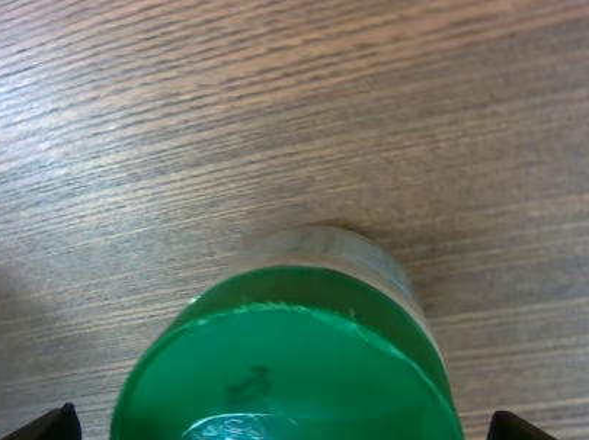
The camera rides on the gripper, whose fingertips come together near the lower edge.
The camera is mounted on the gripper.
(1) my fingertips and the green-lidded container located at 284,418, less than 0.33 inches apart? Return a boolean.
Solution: False
